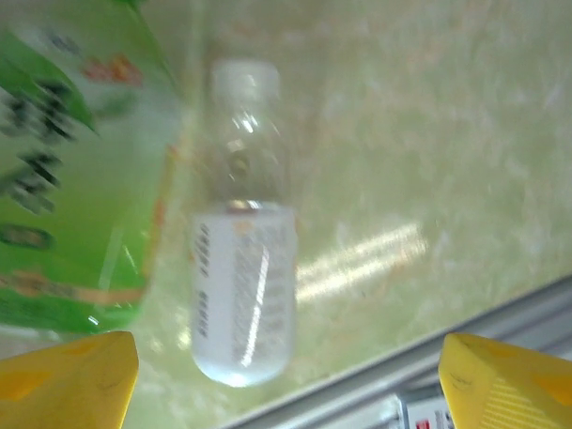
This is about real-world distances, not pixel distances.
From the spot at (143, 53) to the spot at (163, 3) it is 77 mm.
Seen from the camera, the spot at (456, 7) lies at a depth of 272 mm.
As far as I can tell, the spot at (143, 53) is 179 mm from the camera.
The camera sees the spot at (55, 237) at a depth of 169 mm.
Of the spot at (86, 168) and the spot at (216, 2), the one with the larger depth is the spot at (216, 2).
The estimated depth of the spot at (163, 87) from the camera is 181 mm.
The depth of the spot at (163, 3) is 232 mm.
